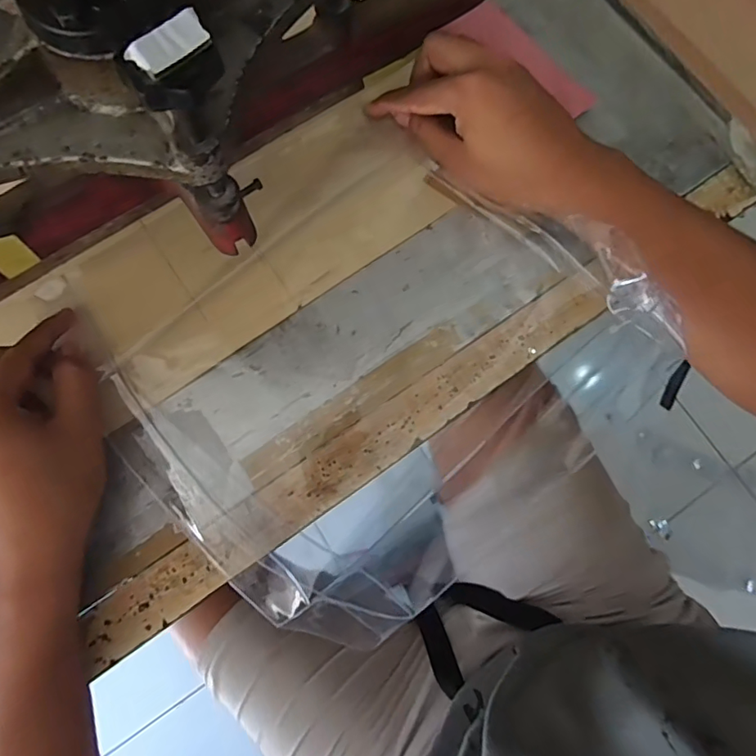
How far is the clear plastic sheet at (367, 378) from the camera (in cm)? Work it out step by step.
Edge pixels: (106, 245), (448, 583)
Physical size ≈ 32.7 cm
Size in the image = √((448 − 106)² + (583 − 245)²) = 481 px
Focal length ≈ 510 px
Distance from the camera = focal length × physical size ÷ size in the image = 510 × 32.7 ÷ 481 = 34.7 cm
